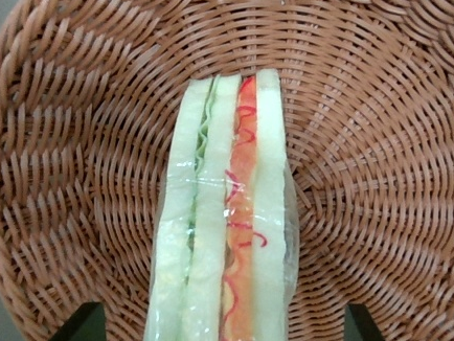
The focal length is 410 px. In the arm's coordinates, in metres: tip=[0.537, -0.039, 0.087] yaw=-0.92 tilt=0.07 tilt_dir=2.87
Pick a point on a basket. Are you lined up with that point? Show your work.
Basket: pixel (428, 54)
Where the gripper would land: (228, 310)
Offset right in the picture ≈ 0.097 m
Offset up in the picture ≈ 0.104 m
Picture right, in the arm's axes = (cos(yaw), sin(yaw)) = (cos(-0.92), sin(-0.92)) = (0.606, -0.796)
Picture up, in the arm's axes = (-sin(yaw), cos(yaw)) = (0.796, 0.606)
Move = offset right · picture right + offset up · picture up = 0.097 · (0.606, -0.796) + 0.104 · (0.796, 0.606) = (0.142, -0.014) m
New position = tip + move = (0.537, -0.039) + (0.142, -0.014) = (0.679, -0.053) m
Length of the move = √(0.142² + (-0.014)²) = 0.143 m
Lined up (within 0.02 m)? 0.143 ≥ 0.02, so no
